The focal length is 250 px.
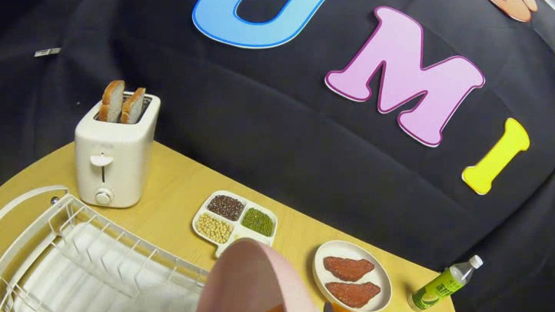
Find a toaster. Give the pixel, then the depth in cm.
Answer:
(115, 151), 32.3 cm

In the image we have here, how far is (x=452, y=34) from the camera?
0.44 metres

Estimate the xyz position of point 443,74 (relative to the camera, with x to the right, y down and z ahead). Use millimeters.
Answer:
(380, -252, 483)

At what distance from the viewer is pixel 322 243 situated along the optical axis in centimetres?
53.0

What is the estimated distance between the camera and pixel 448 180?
0.60m

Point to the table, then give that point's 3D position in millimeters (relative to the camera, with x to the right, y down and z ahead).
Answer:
(177, 185), at (-215, 63, 508)

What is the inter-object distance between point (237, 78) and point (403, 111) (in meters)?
0.39

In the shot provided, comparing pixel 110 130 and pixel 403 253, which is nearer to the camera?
pixel 110 130

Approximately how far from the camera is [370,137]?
0.57 meters

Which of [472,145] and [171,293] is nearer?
[171,293]

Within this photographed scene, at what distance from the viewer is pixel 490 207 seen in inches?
24.39

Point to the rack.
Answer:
(69, 278)

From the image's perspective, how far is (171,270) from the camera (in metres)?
0.32

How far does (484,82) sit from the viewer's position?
0.47 m

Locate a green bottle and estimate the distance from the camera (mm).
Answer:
(444, 283), 369 mm

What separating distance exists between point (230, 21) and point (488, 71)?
644mm

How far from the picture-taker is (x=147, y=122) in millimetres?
383

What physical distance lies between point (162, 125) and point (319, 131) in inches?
15.81

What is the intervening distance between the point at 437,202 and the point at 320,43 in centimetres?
59.8

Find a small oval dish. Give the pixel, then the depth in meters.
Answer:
[352,276], 0.436 meters

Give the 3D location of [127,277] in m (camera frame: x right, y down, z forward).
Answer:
(-0.227, 0.182, 0.276)

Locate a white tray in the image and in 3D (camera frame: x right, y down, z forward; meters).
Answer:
[234,222], at (-0.084, 0.141, 0.458)

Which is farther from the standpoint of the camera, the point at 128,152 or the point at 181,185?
the point at 181,185
